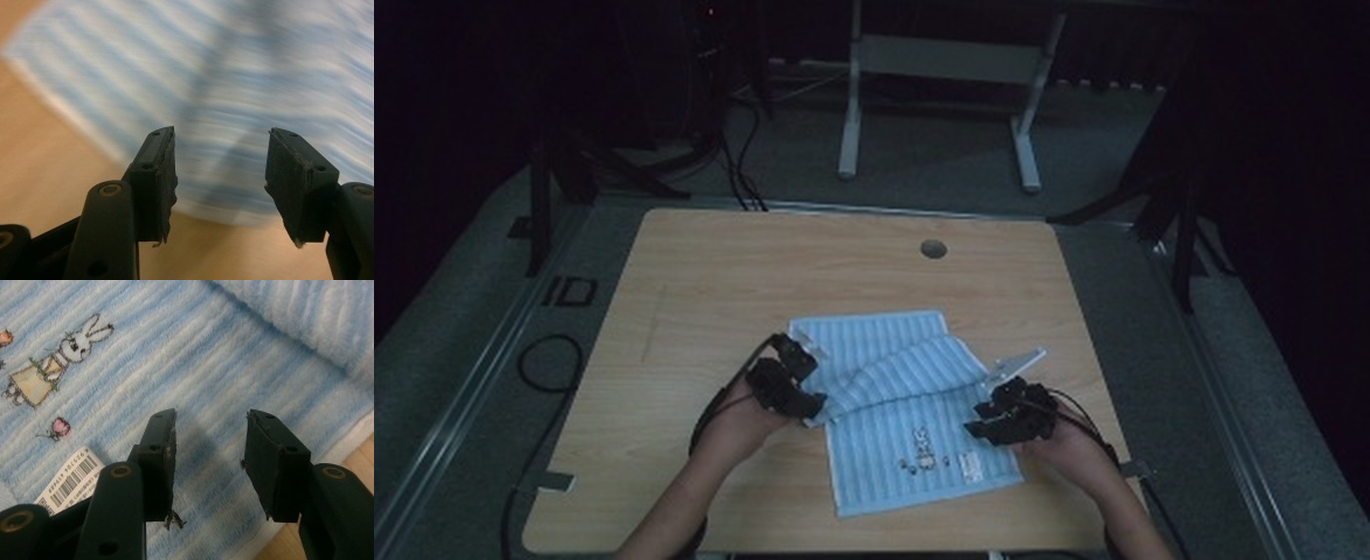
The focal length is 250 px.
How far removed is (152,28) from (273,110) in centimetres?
9.8

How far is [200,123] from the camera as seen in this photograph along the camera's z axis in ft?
0.511

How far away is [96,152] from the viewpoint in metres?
0.158

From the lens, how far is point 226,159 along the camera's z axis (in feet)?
0.493

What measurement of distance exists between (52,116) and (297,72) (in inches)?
6.26

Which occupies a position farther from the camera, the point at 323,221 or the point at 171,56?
the point at 171,56

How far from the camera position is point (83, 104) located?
0.165m

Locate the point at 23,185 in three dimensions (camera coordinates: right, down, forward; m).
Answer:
(-0.099, 0.027, 0.158)

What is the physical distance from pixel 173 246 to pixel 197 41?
12.9 centimetres

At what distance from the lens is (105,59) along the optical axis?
17.1cm

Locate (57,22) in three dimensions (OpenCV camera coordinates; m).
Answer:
(-0.090, -0.083, 0.180)

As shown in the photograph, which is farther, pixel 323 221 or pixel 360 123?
pixel 360 123

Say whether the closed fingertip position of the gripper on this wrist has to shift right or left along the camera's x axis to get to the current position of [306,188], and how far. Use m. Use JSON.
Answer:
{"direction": "right", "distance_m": 0.021}

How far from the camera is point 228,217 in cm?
14.5

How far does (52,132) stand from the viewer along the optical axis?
163mm

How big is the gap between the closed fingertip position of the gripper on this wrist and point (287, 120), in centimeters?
6.3

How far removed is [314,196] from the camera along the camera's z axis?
2.93 inches

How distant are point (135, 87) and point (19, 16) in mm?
103

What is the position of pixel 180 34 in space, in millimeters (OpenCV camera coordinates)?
(-4, -71, 169)

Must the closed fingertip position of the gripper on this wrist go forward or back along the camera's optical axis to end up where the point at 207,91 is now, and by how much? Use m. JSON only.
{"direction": "forward", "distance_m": 0.047}

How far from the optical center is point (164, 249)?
144 mm

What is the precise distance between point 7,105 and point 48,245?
0.141 metres

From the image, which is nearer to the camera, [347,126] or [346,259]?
[346,259]

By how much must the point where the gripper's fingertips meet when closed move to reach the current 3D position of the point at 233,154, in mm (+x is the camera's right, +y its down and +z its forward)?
(12, 2, 38)

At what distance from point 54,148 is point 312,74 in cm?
16.9
